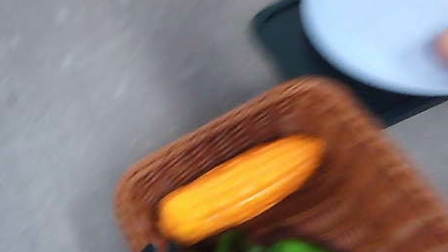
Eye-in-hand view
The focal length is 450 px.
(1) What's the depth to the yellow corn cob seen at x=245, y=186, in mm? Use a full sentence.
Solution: The yellow corn cob seen at x=245, y=186 appears at a camera distance of 334 millimeters.
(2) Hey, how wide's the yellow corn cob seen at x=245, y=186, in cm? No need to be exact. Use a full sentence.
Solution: The span of the yellow corn cob seen at x=245, y=186 from edge to edge is 5 centimeters.
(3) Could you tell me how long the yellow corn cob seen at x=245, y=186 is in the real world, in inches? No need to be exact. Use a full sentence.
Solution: Measured end to end, the yellow corn cob seen at x=245, y=186 is approximately 6 inches.
